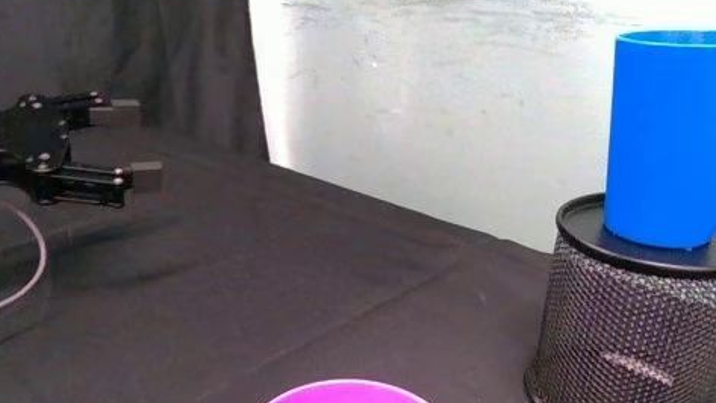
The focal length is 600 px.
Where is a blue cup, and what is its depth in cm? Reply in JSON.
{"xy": [695, 91], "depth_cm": 21.5}
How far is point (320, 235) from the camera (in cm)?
50.6
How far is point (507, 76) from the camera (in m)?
0.747
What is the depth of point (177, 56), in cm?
95.2
